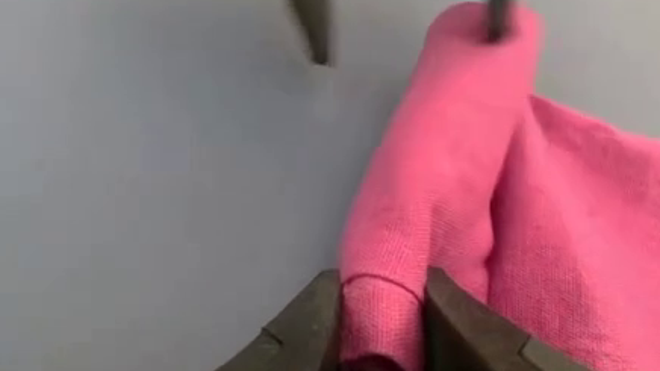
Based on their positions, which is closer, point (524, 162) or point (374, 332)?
point (374, 332)

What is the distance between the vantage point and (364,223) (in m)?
0.104

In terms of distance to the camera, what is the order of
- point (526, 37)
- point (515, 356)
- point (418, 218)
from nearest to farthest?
1. point (515, 356)
2. point (418, 218)
3. point (526, 37)

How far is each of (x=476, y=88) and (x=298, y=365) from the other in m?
0.098

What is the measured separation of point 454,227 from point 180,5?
0.125 m

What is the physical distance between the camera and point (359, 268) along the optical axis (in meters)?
0.095

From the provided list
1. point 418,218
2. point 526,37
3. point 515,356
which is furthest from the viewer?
point 526,37

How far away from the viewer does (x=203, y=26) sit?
0.566 ft

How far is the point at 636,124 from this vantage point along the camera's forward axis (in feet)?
0.576

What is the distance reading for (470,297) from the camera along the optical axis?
0.089 meters

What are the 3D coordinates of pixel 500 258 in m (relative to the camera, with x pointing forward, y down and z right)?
(0.129, 0.019, 0.045)

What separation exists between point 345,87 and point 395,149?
2.21 inches

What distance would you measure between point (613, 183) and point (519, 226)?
4.2cm

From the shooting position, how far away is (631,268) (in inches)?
5.35

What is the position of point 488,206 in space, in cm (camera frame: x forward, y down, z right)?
(12.8, 0.6, 4.1)

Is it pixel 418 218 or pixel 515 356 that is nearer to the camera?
pixel 515 356

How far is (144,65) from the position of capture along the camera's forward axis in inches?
6.34

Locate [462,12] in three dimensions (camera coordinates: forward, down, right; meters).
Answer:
(0.153, -0.053, 0.041)

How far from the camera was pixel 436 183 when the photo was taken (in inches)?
4.48

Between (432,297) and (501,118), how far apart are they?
6.6 centimetres

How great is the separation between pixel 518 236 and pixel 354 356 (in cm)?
6.5

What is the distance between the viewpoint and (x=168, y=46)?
0.546 ft

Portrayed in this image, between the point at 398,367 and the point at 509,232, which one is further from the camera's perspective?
the point at 509,232
